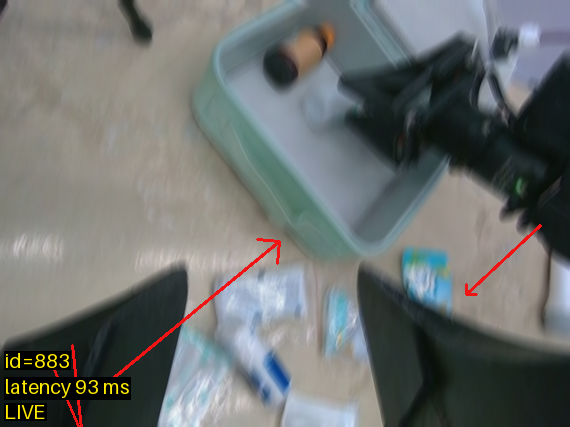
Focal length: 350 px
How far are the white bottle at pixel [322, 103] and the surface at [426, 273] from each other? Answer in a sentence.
Measured point to point, the white bottle at pixel [322, 103] and the surface at [426, 273] are 260 mm apart.
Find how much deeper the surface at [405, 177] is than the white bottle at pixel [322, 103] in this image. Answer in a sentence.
The front-to-back separation from the white bottle at pixel [322, 103] back to the surface at [405, 177] is 72 mm.
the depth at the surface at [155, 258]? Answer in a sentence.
In this image, the depth of the surface at [155, 258] is roughly 321 mm.
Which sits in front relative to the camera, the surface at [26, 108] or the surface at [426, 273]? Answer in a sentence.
Between the surface at [26, 108] and the surface at [426, 273], the one more in the foreground is the surface at [26, 108].
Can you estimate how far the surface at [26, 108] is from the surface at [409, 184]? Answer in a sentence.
The actual distance between the surface at [409, 184] and the surface at [26, 108] is close to 407 mm.
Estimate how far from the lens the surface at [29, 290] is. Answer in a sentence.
From the lens, the surface at [29, 290] is about 272 mm away.
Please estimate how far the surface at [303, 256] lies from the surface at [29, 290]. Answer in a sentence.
The distance from the surface at [303, 256] to the surface at [29, 290] is 254 mm.
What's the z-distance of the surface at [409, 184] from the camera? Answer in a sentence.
The range from the camera to the surface at [409, 184] is 436 mm.
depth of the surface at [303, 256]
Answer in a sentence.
From the viewpoint of this photo, the surface at [303, 256] is 394 mm away.
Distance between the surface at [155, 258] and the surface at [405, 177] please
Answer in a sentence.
The segment joining the surface at [155, 258] and the surface at [405, 177] has a length of 330 mm.
